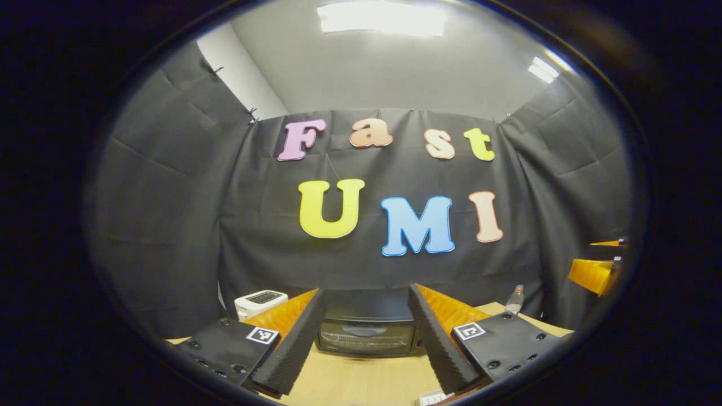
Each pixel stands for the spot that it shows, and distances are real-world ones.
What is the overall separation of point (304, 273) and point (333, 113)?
4.189ft

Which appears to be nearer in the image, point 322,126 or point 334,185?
point 334,185

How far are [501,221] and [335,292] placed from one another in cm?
98.8

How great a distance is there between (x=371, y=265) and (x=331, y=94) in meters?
2.885

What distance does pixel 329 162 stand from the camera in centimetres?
103.0

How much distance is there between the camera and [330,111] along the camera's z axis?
4.082ft

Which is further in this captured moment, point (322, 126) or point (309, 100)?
point (309, 100)

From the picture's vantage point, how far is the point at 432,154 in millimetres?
997

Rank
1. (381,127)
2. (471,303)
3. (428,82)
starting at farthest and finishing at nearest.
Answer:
(428,82) > (381,127) > (471,303)

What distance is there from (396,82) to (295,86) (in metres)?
1.633

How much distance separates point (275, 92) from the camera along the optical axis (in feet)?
7.496

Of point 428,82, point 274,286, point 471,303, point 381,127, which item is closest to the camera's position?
point 471,303

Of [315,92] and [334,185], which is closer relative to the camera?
[334,185]

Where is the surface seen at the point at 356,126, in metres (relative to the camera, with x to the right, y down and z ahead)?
(-0.033, -0.620, 1.129)

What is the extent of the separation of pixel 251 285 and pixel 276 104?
3043 mm

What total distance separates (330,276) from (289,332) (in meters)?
0.804

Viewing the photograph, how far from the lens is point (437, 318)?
0.082 m

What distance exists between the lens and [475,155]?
0.973m

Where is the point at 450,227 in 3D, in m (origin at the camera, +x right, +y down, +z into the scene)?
(0.452, 0.127, 0.834)

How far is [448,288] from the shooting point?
0.719m

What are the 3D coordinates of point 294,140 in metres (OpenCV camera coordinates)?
(-0.467, -0.519, 1.125)

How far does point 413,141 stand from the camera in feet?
3.434

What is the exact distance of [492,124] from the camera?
1092mm
